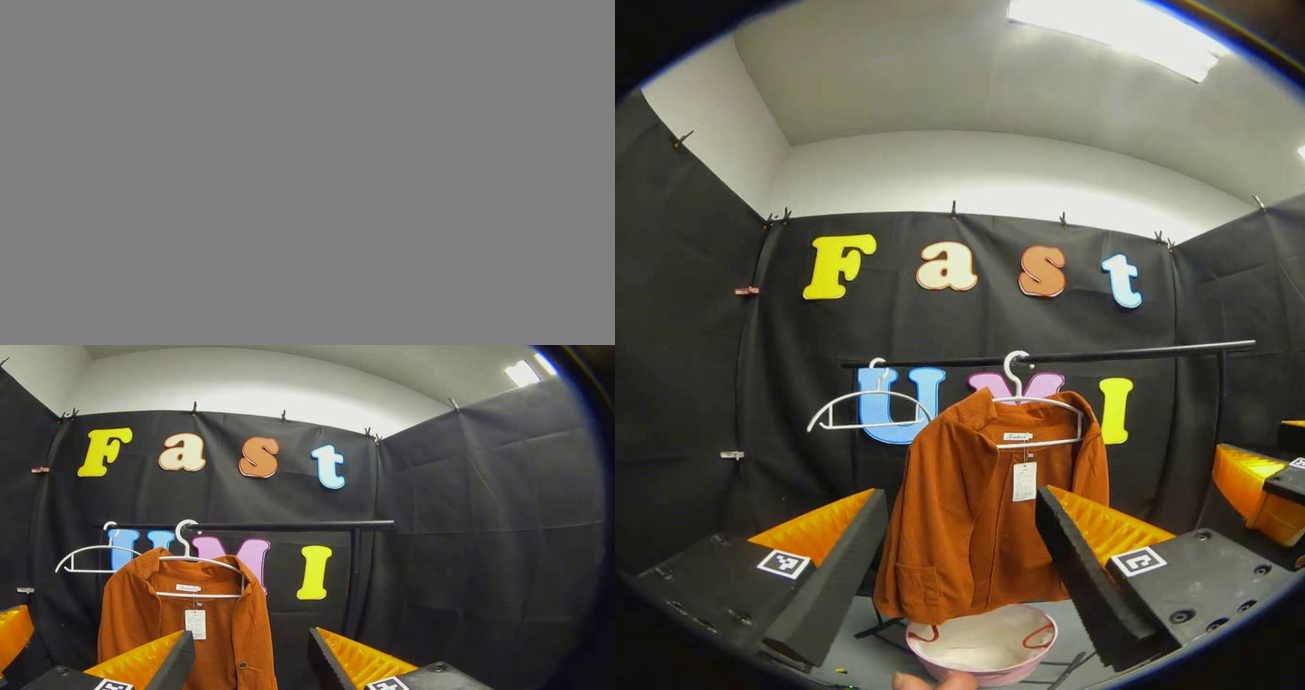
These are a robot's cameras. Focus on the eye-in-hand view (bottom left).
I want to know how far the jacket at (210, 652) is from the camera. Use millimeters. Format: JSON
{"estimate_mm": 475}
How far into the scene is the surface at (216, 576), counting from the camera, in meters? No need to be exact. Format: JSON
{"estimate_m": 0.53}
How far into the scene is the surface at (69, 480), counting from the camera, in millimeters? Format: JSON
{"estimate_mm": 732}
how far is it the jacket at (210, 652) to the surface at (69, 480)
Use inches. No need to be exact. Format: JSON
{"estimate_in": 45}
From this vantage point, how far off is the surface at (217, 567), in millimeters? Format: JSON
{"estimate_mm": 531}
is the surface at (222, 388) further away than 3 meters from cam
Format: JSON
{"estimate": false}
